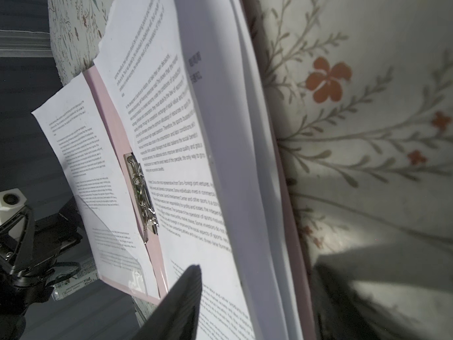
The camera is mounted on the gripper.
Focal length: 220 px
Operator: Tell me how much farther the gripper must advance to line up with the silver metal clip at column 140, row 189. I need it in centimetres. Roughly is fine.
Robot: 13 centimetres more.
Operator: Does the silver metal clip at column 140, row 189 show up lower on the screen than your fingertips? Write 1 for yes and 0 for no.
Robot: 0.
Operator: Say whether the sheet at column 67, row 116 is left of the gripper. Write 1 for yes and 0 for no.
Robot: 1
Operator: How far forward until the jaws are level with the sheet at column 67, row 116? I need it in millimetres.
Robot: 253 millimetres from the fingertips.
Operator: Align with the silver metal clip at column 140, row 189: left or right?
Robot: Left!
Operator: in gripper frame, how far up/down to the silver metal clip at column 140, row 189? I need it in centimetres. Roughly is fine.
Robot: It's 5 centimetres down.
